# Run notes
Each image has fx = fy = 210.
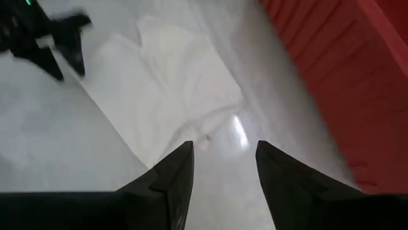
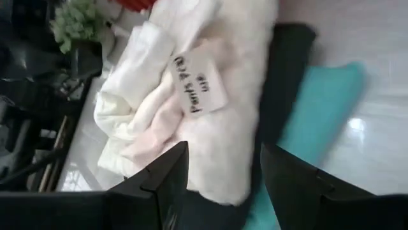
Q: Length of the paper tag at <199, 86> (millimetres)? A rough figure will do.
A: About 57 millimetres.
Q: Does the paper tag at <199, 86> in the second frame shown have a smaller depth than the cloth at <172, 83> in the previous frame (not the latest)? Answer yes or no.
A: Yes.
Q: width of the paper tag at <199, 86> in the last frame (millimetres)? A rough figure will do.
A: About 38 millimetres.
